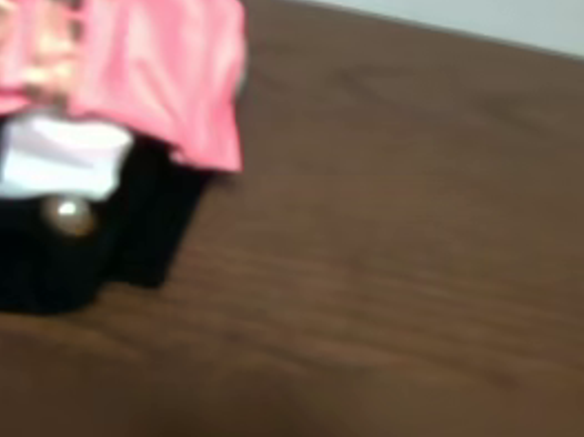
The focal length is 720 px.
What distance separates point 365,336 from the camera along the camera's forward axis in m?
0.356

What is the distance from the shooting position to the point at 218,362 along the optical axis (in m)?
0.334

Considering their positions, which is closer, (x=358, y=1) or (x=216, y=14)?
(x=216, y=14)

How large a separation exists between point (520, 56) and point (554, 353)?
0.310 metres

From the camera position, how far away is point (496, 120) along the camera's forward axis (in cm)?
51.0

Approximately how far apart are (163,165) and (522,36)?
355 mm

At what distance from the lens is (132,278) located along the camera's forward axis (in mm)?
356

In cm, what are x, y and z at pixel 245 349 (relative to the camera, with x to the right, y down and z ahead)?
(-2.0, 6.0, 34.1)

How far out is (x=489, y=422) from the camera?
1.077 ft

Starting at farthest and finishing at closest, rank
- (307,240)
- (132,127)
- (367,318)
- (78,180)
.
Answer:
(307,240)
(367,318)
(132,127)
(78,180)

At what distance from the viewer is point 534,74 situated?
56.8 cm

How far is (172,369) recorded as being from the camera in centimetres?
32.8

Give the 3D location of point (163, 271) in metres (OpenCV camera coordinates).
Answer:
(-0.060, 0.026, 0.363)

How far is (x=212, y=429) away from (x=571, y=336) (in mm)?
196

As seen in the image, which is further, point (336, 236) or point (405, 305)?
point (336, 236)

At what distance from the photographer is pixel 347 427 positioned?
1.044 feet

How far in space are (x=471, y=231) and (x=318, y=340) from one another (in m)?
0.128

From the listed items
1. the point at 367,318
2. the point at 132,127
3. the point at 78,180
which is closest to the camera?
the point at 78,180

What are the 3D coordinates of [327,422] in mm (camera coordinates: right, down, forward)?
(16, 90, 319)

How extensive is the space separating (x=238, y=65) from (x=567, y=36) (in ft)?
1.156

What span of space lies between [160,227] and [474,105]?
25.9 centimetres

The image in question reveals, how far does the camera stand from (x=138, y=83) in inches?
13.06

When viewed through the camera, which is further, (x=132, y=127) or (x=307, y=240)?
(x=307, y=240)
